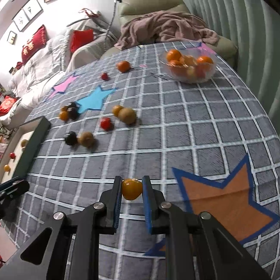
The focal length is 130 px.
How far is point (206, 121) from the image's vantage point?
6.99 inches

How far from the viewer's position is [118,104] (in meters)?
0.255

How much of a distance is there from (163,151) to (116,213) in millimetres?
111

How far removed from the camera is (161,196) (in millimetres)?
89

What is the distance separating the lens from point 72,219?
61 millimetres

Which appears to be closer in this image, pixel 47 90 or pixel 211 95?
pixel 211 95

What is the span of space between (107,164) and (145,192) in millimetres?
100

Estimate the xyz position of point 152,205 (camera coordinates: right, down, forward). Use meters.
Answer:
(0.009, 0.041, 0.077)

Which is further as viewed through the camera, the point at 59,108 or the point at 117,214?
the point at 59,108

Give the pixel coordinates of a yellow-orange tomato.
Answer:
[131, 189]

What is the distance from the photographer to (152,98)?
0.784ft

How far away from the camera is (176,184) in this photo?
0.455 ft

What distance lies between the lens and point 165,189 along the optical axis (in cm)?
13.8

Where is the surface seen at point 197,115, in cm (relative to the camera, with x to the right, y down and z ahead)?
(8.9, -3.9, 18.9)

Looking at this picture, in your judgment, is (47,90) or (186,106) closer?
(186,106)

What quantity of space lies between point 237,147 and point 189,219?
0.427ft

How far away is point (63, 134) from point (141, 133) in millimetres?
174

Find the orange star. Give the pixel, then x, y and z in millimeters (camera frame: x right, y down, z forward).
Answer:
(227, 202), at (95, 65, 108)

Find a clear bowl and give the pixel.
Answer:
(188, 64)

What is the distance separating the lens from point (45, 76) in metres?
1.406
